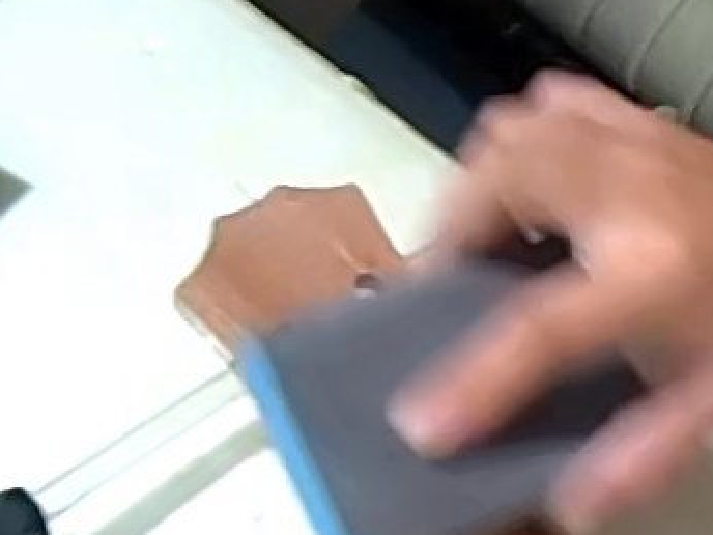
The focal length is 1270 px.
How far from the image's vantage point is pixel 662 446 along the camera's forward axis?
0.34 meters

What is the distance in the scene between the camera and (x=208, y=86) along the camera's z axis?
482 millimetres

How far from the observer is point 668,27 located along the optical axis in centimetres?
118.1

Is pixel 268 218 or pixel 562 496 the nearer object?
pixel 562 496

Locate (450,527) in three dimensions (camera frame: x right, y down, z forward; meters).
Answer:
(0.025, 0.068, 0.332)

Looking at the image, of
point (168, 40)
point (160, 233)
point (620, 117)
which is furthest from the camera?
point (168, 40)

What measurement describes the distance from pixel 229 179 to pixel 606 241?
0.17 meters

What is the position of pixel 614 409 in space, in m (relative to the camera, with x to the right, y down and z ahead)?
(0.069, 0.038, 0.340)

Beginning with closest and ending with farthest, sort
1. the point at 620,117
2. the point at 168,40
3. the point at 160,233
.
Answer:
the point at 620,117
the point at 160,233
the point at 168,40

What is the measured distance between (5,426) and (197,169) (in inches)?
4.64

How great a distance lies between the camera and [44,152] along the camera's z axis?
461mm

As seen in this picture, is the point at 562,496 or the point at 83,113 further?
the point at 83,113

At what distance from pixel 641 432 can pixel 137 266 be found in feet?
0.61

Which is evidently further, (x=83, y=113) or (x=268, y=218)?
(x=83, y=113)

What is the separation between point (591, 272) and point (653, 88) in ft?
2.95

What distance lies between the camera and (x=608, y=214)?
1.101 feet

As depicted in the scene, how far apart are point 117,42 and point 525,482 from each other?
0.26 m

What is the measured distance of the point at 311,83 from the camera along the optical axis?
0.48 m

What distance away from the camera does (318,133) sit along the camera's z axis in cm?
47.1

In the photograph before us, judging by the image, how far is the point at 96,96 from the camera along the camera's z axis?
0.48 metres

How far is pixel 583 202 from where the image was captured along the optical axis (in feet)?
1.11

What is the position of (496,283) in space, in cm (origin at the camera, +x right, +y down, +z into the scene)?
(3.9, 0.4, 35.0)

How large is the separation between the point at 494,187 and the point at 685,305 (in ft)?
0.19
